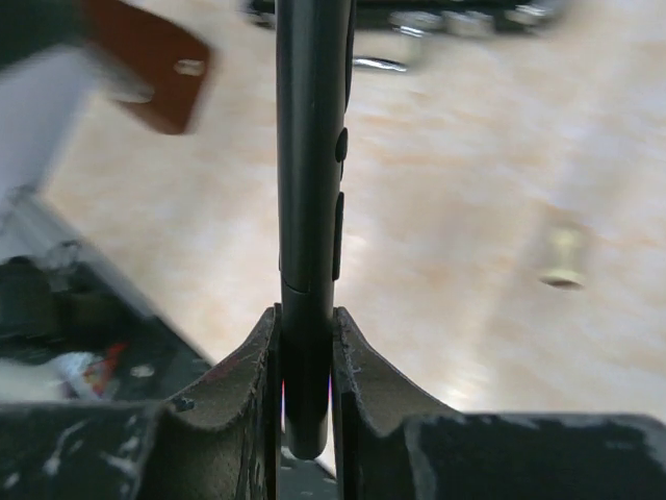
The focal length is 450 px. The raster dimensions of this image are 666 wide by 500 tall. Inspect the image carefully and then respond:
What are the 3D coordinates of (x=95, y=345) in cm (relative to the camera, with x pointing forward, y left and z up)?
(46.7, 25.2, -10.1)

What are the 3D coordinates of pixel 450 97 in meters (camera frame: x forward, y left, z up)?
(0.374, -0.097, 0.126)

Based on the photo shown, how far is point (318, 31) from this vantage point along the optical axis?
0.080 metres

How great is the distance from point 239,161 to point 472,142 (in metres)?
0.232

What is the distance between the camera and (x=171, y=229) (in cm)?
49.0

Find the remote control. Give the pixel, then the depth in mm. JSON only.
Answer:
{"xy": [307, 189], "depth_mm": 95}

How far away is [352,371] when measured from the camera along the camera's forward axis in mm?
91

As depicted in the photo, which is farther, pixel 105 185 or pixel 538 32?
pixel 105 185

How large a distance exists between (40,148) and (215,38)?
335mm

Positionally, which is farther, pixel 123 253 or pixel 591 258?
pixel 123 253

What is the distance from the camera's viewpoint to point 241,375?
0.088 m

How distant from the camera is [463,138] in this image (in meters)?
0.362

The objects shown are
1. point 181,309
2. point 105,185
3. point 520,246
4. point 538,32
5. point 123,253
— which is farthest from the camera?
point 105,185

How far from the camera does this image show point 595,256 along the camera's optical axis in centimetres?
30.5

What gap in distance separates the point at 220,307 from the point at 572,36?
376 mm

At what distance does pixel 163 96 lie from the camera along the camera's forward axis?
0.467 metres

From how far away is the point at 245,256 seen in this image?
0.438 metres

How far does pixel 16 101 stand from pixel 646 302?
739 millimetres
